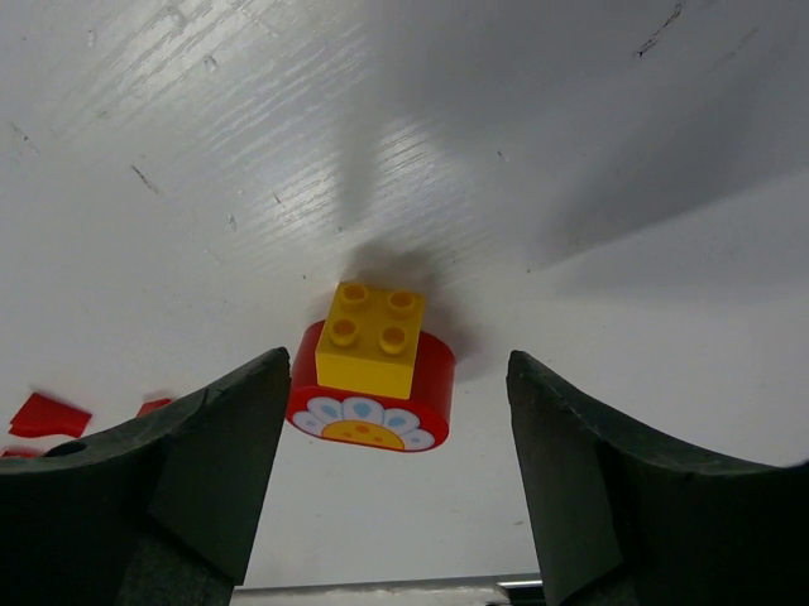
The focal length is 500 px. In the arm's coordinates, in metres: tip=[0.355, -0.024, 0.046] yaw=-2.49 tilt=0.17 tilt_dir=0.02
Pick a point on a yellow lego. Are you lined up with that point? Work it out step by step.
Yellow lego: at (369, 340)
Spot straight below the gripper: (404, 327)
Error right in the picture ≈ -0.010 m
Error up in the picture ≈ -0.004 m
Picture right, in the arm's axes = (cos(yaw), sin(yaw)) = (cos(-2.49), sin(-2.49)) = (-0.795, -0.606)
Picture up, in the arm's axes = (-sin(yaw), cos(yaw)) = (0.606, -0.795)
Move = error right · picture right + error up · picture up = -0.010 · (-0.795, -0.606) + (-0.004) · (0.606, -0.795) = (0.006, 0.009) m
Goal = tip + move = (0.355, -0.024) + (0.006, 0.009) = (0.361, -0.015) m
Length of the move = √(0.006² + 0.009²) = 0.011 m
Lined up (within 0.02 m)? 0.011 < 0.02, so yes
